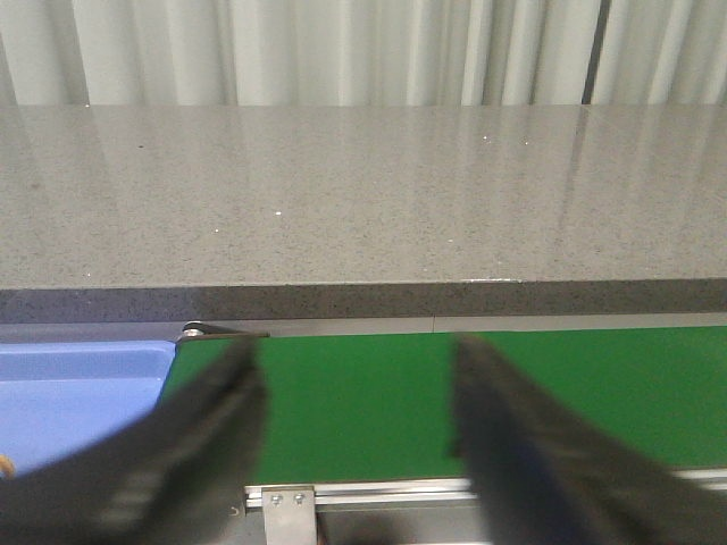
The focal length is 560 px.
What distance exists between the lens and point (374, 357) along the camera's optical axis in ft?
1.53

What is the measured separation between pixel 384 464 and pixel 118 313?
30.3 cm

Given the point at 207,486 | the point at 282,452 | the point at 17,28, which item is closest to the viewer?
the point at 207,486

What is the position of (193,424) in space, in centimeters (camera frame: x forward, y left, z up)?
(8.4, 2.6, -2.6)

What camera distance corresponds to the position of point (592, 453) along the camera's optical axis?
7.7cm

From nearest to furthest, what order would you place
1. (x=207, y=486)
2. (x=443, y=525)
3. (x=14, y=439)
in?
(x=207, y=486) < (x=443, y=525) < (x=14, y=439)

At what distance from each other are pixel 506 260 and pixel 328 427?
0.845ft

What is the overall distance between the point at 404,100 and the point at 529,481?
106.8cm

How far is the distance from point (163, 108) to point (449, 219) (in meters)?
0.68

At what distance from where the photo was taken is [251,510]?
0.36 meters

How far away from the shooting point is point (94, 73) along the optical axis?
3.366 feet

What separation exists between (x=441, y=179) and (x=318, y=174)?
16.9cm

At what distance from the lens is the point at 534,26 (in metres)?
1.04

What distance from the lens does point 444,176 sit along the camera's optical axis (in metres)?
0.77

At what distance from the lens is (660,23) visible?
41.32 inches

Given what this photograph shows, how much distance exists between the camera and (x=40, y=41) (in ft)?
3.32

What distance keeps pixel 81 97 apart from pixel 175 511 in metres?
1.17

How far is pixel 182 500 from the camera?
0.07m

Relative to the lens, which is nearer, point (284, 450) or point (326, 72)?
point (284, 450)

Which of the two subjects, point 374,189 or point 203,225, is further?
point 374,189

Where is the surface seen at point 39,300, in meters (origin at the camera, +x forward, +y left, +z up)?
(0.519, 0.301, -0.049)

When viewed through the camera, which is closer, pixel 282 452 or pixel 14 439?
pixel 282 452

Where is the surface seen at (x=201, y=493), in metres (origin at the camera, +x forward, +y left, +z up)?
(0.082, 0.024, -0.036)
